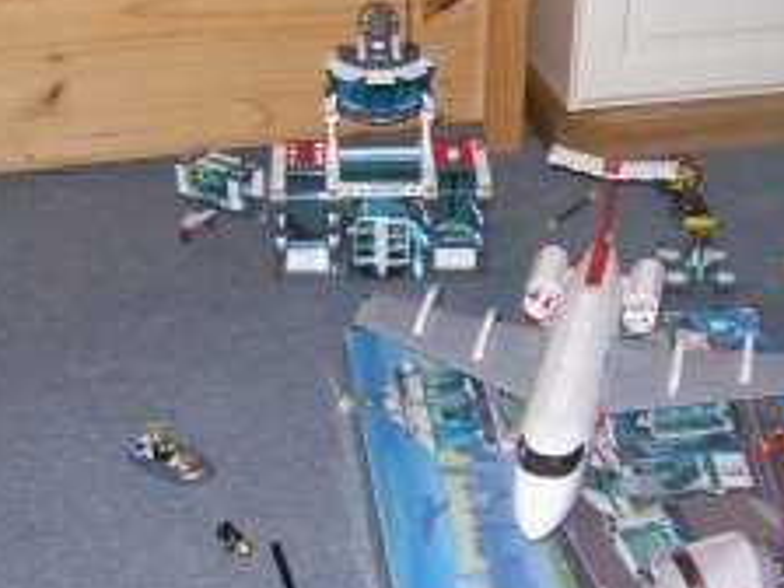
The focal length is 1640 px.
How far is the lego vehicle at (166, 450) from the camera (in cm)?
162.3
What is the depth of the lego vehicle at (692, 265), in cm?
188.1
